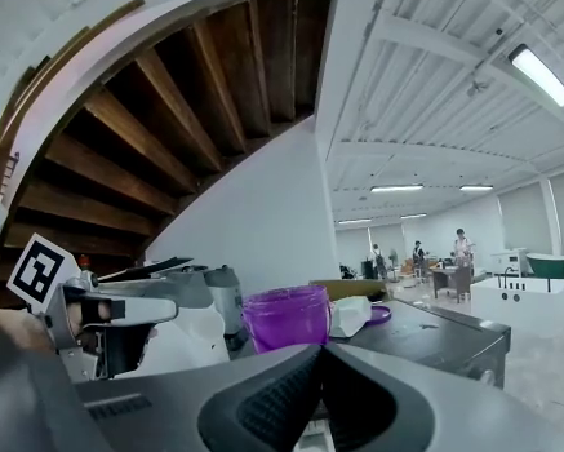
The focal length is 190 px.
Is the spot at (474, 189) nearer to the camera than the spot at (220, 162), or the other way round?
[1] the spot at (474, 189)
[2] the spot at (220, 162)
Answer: 2
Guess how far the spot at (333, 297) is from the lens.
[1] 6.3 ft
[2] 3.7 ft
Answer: 2
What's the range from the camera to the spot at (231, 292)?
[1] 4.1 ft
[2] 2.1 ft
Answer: 1
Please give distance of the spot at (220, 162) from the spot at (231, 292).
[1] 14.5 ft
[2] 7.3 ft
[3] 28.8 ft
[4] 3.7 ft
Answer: 4
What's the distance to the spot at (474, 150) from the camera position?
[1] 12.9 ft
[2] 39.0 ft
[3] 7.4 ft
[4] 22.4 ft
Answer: 3
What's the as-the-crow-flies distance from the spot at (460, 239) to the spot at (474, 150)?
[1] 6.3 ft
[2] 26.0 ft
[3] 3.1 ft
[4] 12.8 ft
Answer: 1
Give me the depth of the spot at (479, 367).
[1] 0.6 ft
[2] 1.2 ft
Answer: 1
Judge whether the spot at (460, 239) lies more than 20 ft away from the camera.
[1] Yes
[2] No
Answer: 2
